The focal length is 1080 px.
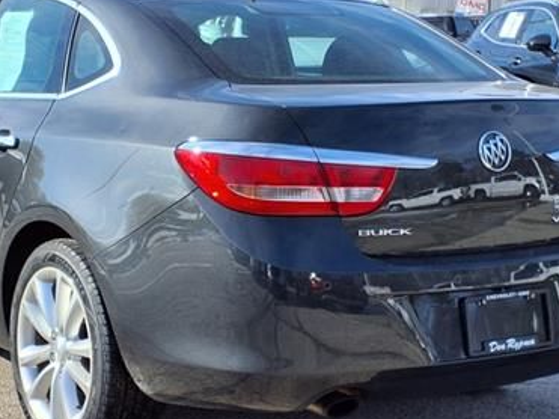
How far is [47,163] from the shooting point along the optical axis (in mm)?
3507

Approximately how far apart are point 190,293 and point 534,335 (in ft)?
3.39

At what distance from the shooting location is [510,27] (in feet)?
40.1

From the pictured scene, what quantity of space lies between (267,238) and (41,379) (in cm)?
115

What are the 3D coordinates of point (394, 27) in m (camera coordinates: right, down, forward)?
(0.45, -0.71, 4.26)

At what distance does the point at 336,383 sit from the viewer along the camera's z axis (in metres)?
3.02

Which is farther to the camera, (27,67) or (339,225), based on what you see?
(27,67)

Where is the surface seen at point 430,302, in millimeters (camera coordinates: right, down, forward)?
(422, 260, 3053)

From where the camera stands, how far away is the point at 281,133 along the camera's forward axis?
2.99m

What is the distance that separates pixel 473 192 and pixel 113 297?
3.63 feet

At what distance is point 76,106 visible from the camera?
11.6ft

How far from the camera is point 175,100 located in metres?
3.24

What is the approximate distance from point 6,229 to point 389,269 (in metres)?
1.43

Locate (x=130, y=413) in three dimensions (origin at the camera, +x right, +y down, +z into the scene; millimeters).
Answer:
(-472, 647, 3385)

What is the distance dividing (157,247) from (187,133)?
342mm

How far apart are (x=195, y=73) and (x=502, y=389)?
196cm

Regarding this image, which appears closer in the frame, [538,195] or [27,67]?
[538,195]

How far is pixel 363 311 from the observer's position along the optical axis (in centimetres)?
297

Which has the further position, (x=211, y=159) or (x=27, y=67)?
(x=27, y=67)

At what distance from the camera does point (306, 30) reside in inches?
157

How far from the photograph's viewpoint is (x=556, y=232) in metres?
3.34
